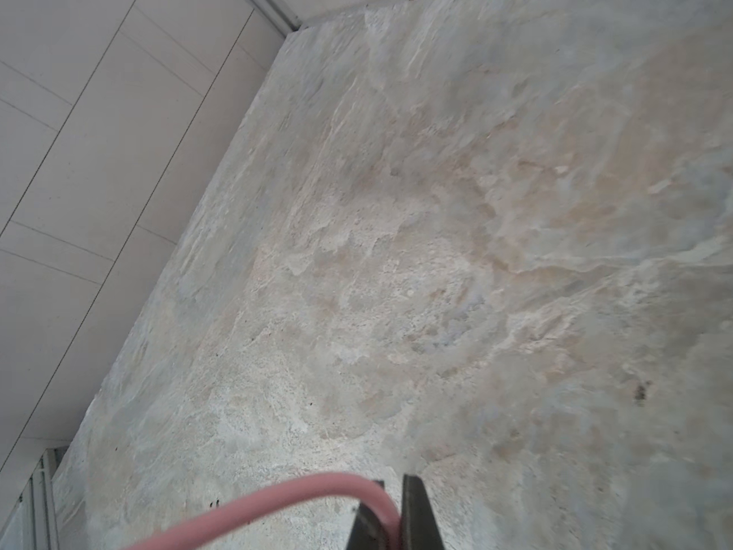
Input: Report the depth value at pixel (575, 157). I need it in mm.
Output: I'd estimate 226 millimetres.
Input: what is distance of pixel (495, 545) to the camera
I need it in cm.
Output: I'd say 18 centimetres.
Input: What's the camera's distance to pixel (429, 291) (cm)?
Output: About 26 centimetres.
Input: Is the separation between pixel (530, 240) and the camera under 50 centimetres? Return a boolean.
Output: True
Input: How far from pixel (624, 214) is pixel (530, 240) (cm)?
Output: It's about 5 centimetres.
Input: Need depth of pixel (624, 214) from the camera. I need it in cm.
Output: 20 centimetres, roughly.
